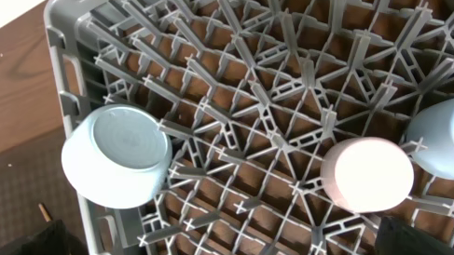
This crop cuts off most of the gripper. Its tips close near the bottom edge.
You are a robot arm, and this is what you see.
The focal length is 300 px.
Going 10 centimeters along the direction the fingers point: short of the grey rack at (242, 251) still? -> Yes
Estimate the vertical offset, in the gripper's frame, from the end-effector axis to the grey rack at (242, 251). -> 20.3 centimeters down
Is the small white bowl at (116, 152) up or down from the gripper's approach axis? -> Down
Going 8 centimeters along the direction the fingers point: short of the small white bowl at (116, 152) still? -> Yes
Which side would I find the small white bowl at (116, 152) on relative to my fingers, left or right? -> Left
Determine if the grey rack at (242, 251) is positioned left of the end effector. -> No
